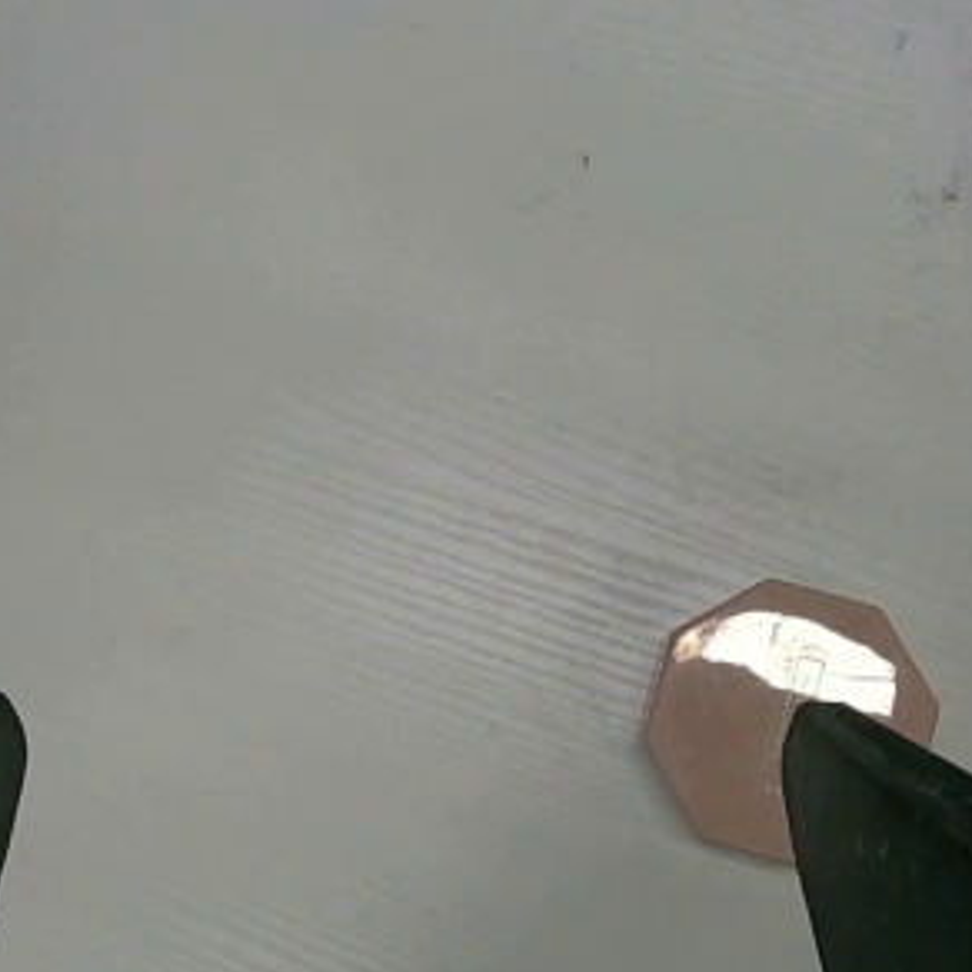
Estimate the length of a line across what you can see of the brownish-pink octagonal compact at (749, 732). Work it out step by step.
Real size: about 6.3 cm
Edge pixels: (677, 797), (883, 612)
Size in pixels = sqrt((883 - 677)^2 + (797 - 612)^2) = 277 px
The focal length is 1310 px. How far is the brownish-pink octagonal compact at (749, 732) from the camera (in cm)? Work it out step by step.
Distance from the camera = focal length * real size / size in pixels = 1310 * 6.3 / 277 = 29.8 cm
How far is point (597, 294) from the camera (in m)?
0.341
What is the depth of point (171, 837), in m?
0.333
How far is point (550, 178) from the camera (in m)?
0.346
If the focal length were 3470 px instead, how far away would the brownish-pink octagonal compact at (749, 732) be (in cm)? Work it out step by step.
Distance from the camera = focal length * real size / size in pixels = 3470 * 6.3 / 277 = 78.9 cm
